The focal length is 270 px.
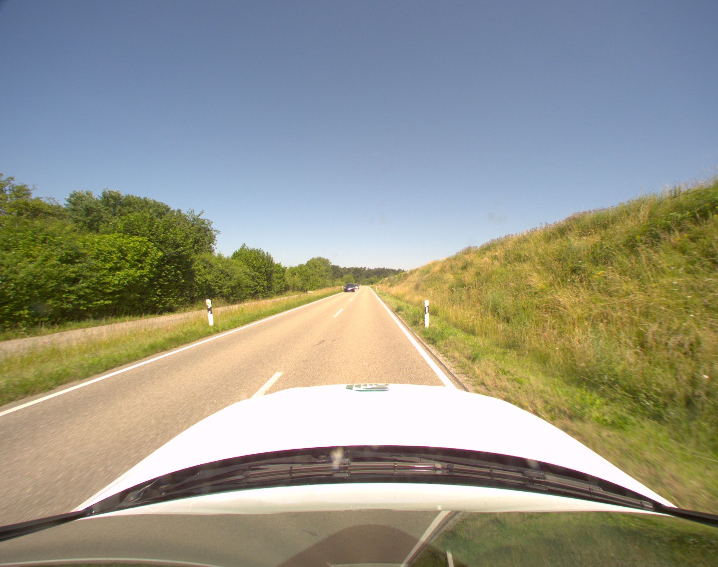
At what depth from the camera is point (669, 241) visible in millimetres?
7160

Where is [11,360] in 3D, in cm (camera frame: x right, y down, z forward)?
(-818, 179, 623)

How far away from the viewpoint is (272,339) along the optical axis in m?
7.38

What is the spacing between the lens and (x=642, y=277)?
6.25m

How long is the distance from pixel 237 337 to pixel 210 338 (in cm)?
70

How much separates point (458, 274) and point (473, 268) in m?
1.49

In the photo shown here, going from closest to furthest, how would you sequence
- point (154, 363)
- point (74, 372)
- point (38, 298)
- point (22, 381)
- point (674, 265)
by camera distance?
point (22, 381)
point (74, 372)
point (154, 363)
point (674, 265)
point (38, 298)

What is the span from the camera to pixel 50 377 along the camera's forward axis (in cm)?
404

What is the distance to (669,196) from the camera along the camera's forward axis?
8759mm

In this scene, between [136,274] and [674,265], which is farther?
[136,274]

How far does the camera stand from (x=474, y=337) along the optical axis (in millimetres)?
7725

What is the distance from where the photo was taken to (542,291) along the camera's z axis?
9.34 m

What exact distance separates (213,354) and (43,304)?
10.8 metres

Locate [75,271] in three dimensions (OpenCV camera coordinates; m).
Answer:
(-12.74, -0.45, 11.86)

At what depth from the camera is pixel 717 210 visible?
22.5ft

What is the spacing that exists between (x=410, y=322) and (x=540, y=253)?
8084mm

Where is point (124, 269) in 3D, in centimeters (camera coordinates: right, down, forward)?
(-1253, -65, 1403)

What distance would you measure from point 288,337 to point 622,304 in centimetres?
820

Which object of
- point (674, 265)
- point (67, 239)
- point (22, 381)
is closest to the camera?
point (22, 381)

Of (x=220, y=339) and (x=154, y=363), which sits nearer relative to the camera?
(x=154, y=363)

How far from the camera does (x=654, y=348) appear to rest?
13.0ft

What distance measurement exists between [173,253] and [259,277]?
14463mm

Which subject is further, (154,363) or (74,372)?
(154,363)
